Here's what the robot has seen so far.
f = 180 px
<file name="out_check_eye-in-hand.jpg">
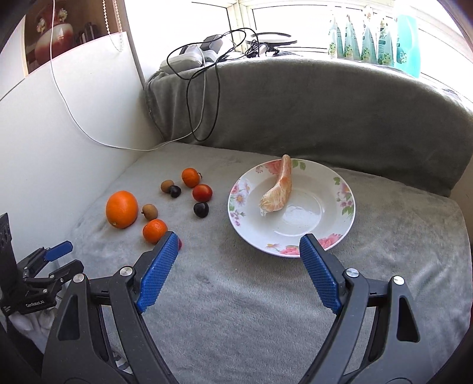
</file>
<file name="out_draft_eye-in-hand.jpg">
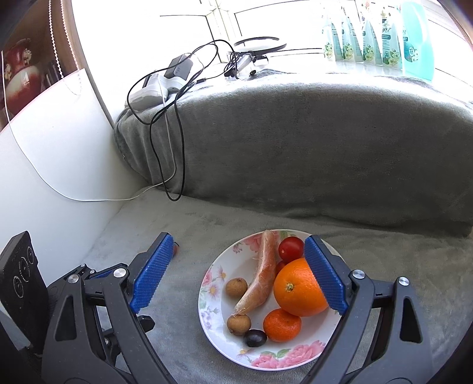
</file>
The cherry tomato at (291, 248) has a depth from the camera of 195 mm.
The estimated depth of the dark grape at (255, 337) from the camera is 139 mm.
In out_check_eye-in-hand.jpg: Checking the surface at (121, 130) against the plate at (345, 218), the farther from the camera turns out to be the surface at (121, 130).
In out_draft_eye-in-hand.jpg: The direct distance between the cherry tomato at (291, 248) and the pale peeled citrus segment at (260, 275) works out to 47 mm.
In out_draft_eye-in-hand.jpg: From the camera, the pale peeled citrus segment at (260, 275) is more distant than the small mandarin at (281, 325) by 47 mm.
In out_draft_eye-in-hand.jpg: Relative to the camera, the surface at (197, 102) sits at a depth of 233 mm.
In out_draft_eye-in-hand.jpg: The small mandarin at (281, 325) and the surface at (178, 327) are 144 mm apart.
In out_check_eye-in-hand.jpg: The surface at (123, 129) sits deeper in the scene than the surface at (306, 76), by 169 mm.
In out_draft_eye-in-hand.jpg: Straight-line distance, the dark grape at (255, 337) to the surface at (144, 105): 422 mm.
